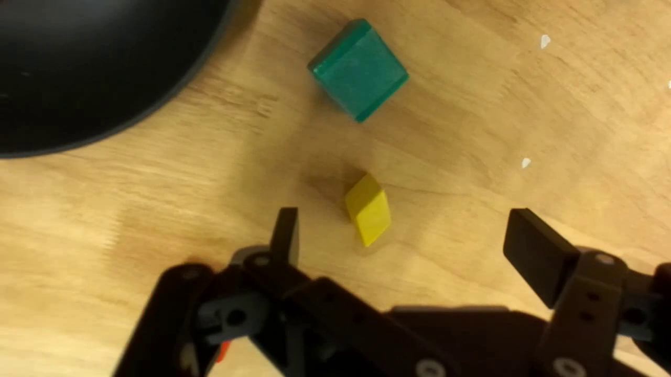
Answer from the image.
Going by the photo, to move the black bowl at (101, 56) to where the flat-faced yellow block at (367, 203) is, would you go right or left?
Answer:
right
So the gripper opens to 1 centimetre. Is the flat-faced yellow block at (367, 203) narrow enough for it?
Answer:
no
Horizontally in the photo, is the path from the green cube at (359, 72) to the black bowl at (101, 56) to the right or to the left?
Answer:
left
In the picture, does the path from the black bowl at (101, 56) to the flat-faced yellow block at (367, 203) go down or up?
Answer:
down
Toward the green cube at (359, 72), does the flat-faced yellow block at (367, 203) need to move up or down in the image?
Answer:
up
